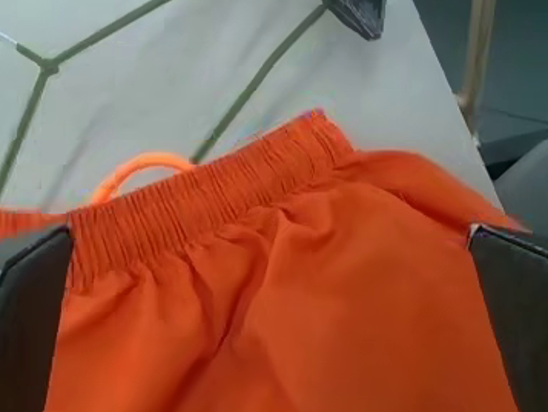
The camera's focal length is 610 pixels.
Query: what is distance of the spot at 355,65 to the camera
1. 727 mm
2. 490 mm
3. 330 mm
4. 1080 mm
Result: 3. 330 mm
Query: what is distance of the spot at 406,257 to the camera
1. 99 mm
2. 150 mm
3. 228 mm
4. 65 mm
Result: 3. 228 mm
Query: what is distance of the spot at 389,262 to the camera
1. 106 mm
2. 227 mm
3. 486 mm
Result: 2. 227 mm
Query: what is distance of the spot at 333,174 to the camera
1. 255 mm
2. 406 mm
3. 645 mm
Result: 1. 255 mm
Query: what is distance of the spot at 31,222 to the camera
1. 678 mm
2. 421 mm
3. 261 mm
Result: 3. 261 mm
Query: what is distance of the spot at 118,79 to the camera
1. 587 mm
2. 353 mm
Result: 2. 353 mm
